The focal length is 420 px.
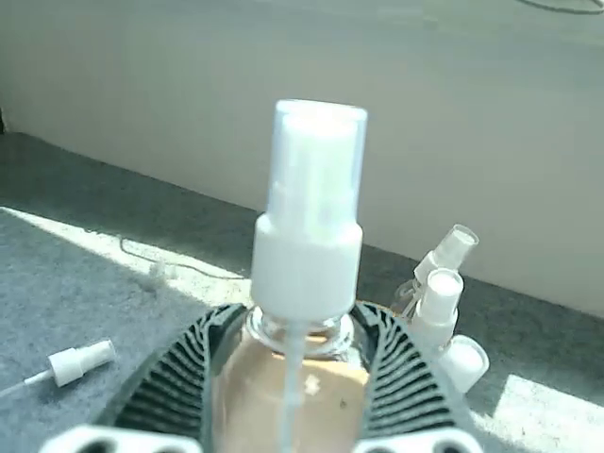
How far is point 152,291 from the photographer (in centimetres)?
39.7

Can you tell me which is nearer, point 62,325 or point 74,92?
point 62,325

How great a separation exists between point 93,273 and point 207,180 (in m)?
0.186

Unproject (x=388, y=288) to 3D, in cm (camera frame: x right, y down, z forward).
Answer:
(7.7, 6.2, 43.1)

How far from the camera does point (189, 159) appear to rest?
542 mm

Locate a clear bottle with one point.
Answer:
[284,391]

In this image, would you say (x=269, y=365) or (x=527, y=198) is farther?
(x=527, y=198)

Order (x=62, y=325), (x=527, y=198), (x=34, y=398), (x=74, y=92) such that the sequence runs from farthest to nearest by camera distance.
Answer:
(x=74, y=92)
(x=527, y=198)
(x=62, y=325)
(x=34, y=398)

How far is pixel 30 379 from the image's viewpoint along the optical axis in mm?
306

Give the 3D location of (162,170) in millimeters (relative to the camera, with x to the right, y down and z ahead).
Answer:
(-200, -76, 569)

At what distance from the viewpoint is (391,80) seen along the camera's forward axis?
0.398m

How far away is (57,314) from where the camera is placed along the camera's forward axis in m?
0.363

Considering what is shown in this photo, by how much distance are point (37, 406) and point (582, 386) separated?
0.416m

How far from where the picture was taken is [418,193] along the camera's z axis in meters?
0.440

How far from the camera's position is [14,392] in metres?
0.299

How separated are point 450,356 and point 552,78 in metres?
0.278

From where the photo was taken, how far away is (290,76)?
0.437 m

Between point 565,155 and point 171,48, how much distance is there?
41.6cm
